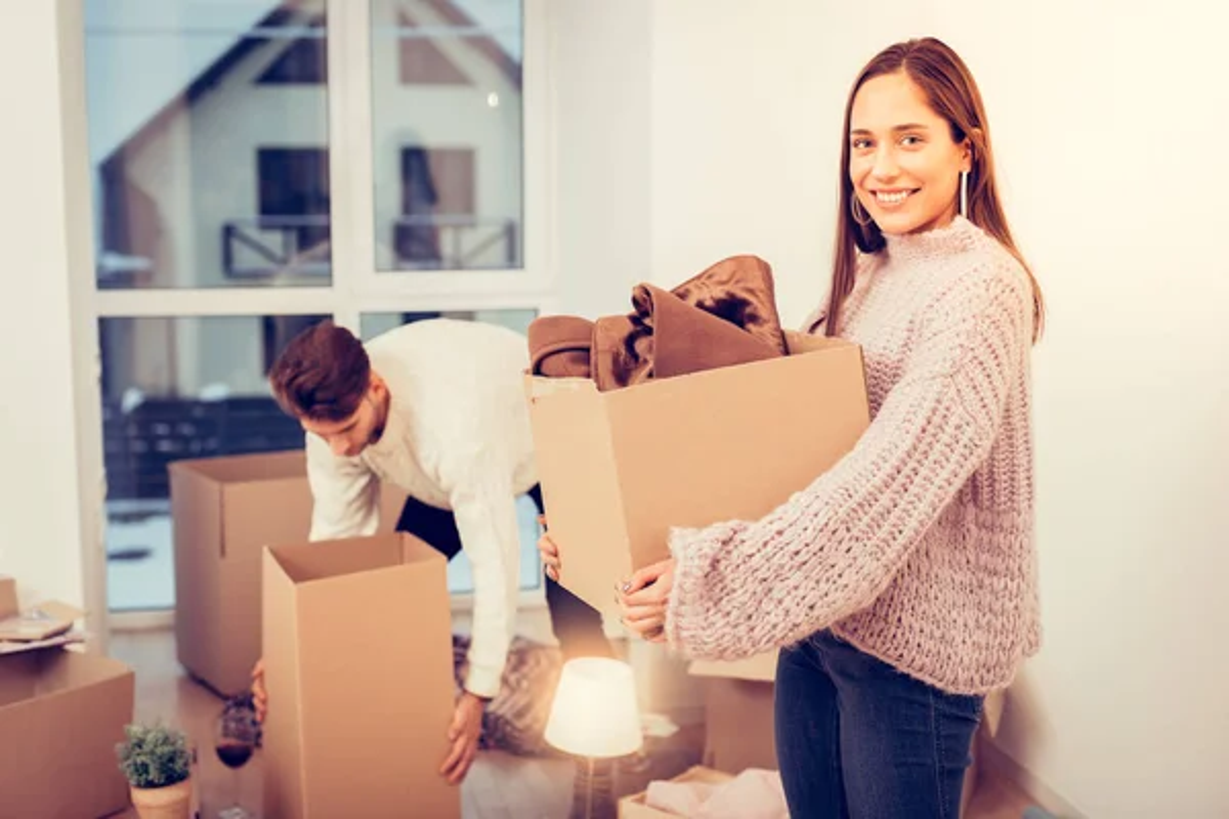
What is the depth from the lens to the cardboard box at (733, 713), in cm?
258.4
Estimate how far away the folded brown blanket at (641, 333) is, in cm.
126.7
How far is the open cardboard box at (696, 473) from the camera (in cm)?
121.8
